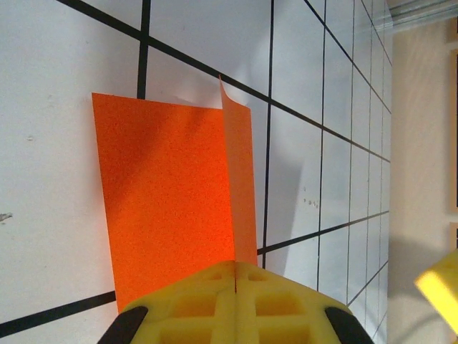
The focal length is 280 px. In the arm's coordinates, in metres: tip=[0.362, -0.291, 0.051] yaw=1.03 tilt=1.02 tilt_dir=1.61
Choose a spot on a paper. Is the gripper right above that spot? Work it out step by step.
Paper: pixel (172, 185)
Going straight down, the gripper lands at: (160, 259)
Gap right in the image ≈ 0.005 m
Gap up in the image ≈ 0.029 m
Image right, in the arm's axes = (cos(yaw), sin(yaw)) = (cos(1.03), sin(1.03)) = (0.515, 0.857)
Image up, in the arm's axes = (-sin(yaw), cos(yaw)) = (-0.857, 0.515)
Move = gap right × image right + gap up × image up = 0.005 × (0.515, 0.857) + 0.029 × (-0.857, 0.515) = (-0.022, 0.019) m
Target = tip + move = (0.362, -0.291) + (-0.022, 0.019) = (0.340, -0.272) m
Length of the move = √((-0.022)² + 0.019²) = 0.029 m
Lined up (within 0.02 m)? 0.029 ≥ 0.02, so no
